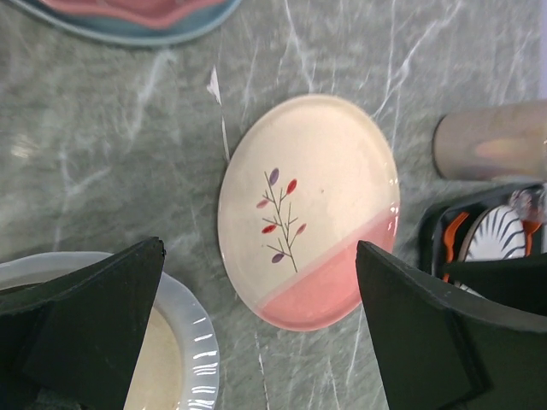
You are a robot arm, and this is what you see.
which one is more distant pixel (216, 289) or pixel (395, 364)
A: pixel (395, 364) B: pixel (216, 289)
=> B
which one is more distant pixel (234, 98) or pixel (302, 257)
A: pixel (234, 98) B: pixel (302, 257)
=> B
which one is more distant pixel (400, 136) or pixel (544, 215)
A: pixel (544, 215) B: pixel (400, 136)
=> A
